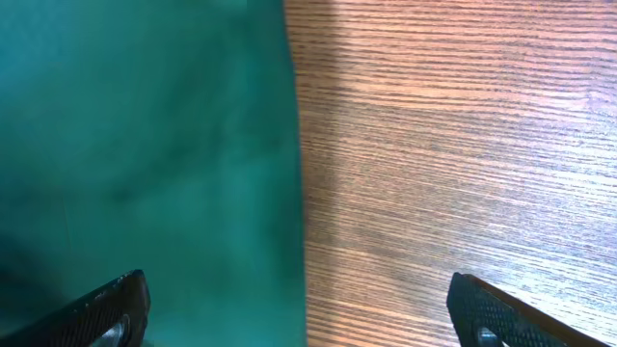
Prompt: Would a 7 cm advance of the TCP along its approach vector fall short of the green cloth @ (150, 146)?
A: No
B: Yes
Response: B

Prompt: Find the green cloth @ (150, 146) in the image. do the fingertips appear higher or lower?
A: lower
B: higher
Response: A

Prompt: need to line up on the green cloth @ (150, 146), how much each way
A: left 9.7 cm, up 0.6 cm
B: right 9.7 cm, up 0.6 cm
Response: A

